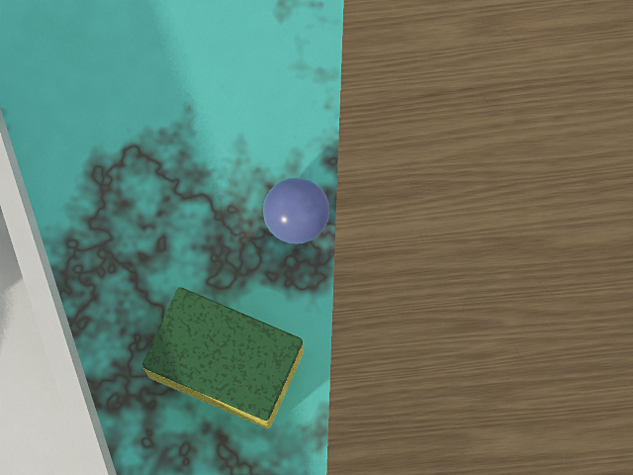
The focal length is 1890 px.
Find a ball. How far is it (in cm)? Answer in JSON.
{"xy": [296, 210], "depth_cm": 119.7}
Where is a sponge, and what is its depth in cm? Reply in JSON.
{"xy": [224, 357], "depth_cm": 117.6}
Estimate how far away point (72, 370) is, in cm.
113.9
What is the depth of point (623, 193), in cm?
209.0
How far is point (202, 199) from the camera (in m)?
1.243
